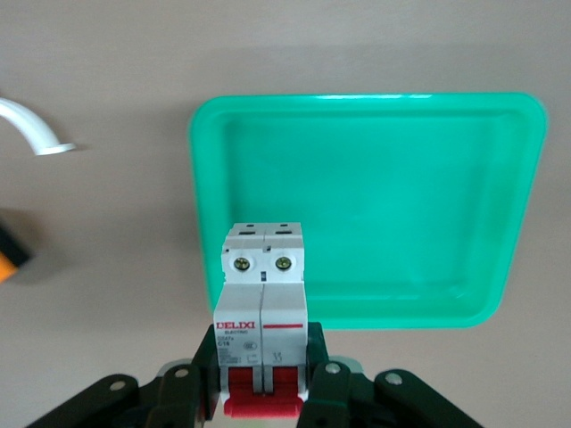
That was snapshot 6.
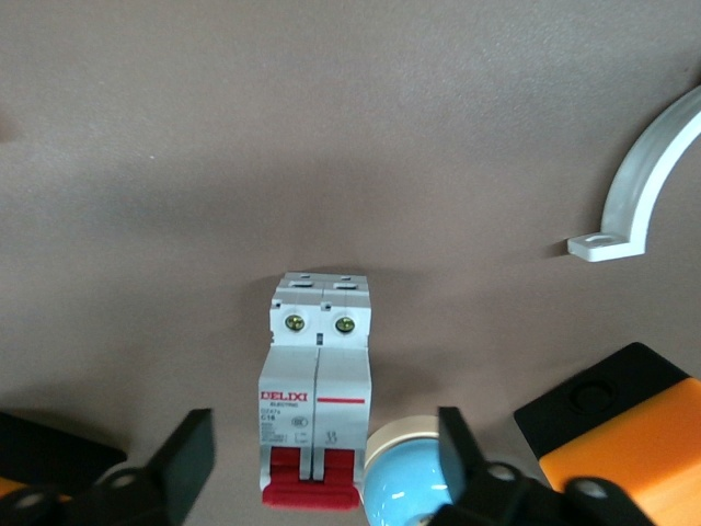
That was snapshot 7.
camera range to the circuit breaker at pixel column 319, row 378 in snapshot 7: 134 millimetres
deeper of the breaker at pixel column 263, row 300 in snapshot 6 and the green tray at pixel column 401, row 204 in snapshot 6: The green tray
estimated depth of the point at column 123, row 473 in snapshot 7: 107 millimetres
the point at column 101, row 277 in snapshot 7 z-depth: 188 millimetres
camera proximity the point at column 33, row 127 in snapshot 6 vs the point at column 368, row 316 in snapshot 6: The point at column 33, row 127 in snapshot 6
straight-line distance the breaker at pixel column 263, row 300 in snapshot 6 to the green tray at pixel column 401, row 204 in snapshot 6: 272 millimetres
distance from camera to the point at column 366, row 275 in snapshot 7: 188 millimetres
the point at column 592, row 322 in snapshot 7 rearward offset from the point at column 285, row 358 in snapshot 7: 51 millimetres
